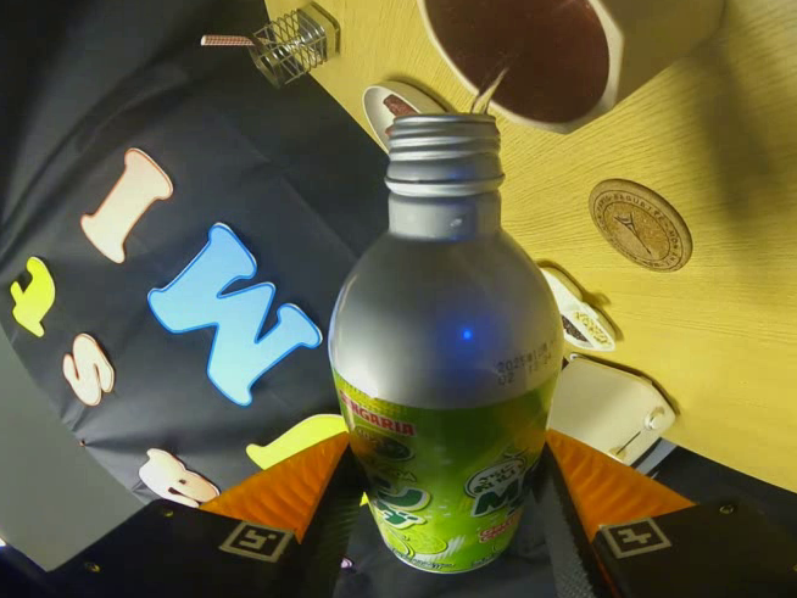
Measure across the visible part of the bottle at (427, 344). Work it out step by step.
True span ≈ 5.9 cm
Opposite edges: (333, 367), (558, 314)
Span in the image = √((558 − 333)² + (367 − 314)²) = 231 px
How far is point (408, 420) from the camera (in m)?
0.091
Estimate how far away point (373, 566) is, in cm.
77.5
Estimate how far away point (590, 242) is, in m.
0.400
